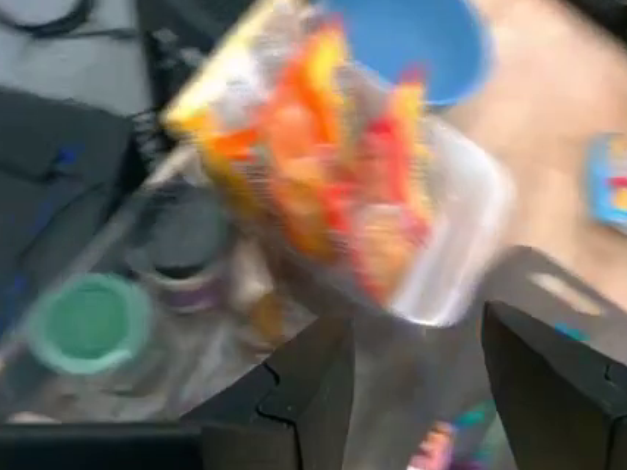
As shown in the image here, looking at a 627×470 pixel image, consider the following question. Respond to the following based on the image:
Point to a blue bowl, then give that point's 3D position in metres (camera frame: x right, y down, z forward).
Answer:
(410,24), at (0.089, -0.192, 0.425)

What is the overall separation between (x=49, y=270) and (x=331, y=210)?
541mm

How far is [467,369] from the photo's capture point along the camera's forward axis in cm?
36.0

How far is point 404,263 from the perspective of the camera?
32.6 centimetres

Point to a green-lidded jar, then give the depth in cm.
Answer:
[88, 320], 21.8 cm

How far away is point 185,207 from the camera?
240 millimetres

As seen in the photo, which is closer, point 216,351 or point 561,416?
point 561,416

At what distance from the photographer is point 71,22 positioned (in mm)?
1312

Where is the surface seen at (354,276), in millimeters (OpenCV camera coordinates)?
(26, 26, 294)

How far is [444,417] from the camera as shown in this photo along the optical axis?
1.123ft

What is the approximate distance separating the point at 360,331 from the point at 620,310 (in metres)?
0.191

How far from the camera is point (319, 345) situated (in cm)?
8.2

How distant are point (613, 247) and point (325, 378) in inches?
18.47

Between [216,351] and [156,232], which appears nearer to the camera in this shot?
[156,232]

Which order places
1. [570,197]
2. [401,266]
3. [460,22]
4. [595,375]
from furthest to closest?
[570,197], [460,22], [401,266], [595,375]

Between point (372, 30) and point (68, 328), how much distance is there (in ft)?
1.126

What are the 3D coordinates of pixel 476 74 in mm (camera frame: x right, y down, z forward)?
(136, -134, 382)

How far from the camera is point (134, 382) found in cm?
27.9

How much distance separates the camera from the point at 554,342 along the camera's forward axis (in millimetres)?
77
